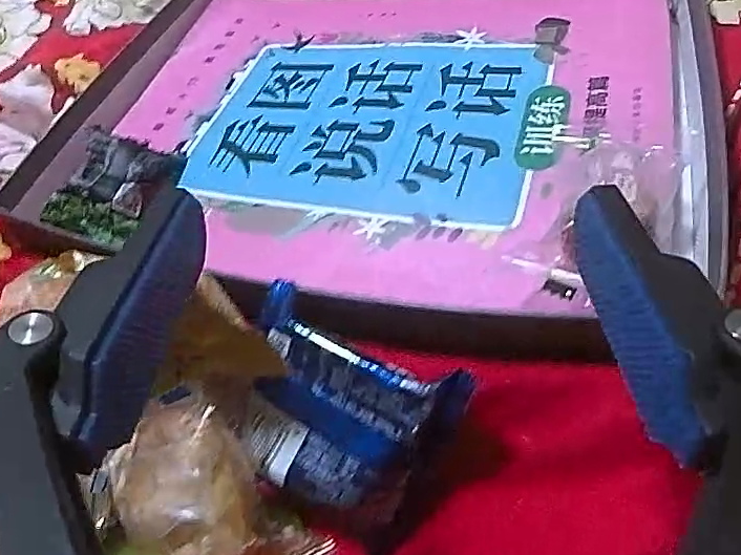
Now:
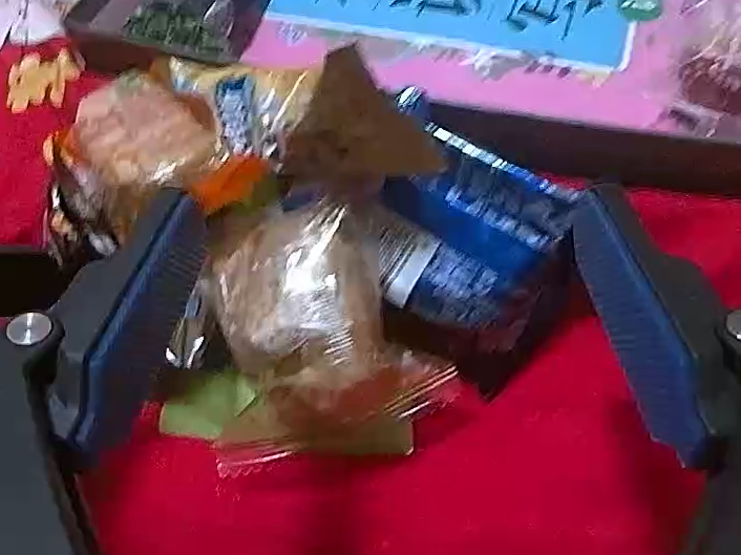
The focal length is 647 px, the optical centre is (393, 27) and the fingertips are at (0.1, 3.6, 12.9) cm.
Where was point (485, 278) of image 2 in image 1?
[348, 465]
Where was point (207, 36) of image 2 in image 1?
[118, 217]
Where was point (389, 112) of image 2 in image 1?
[233, 329]
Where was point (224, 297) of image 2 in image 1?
[116, 481]
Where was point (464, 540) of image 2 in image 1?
out of view
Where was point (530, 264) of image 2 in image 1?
[388, 453]
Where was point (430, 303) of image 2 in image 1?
[304, 485]
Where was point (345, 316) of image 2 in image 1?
[222, 499]
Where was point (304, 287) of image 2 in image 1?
[178, 476]
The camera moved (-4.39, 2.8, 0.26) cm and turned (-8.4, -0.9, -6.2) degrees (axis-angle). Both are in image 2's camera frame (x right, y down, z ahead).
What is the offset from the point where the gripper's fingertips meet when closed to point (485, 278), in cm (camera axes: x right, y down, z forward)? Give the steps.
Match in image 1: (348, 465)
Lens distortion: too large to triangulate
Estimated depth ~ 15.5 cm
Right of the camera ~ 2.3 cm
Down from the camera ~ 6.4 cm
Offset = (right, down, depth) - fingertips = (2.3, 6.4, 15.5) - (0.1, 3.6, 12.9) = (2.2, 2.8, 2.6) cm
Would the fingertips close on that exact spot? no
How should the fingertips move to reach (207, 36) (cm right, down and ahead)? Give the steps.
Match in image 1: (118, 217)
Lens distortion: too large to triangulate
Estimated depth ~ 26.0 cm
Right of the camera ~ -7.7 cm
Down from the camera ~ 0.4 cm
Offset = (right, down, depth) - fingertips = (-7.7, 0.4, 26.0) - (0.1, 3.6, 12.9) = (-7.8, -3.2, 13.1) cm
Would the fingertips close on that exact spot? no
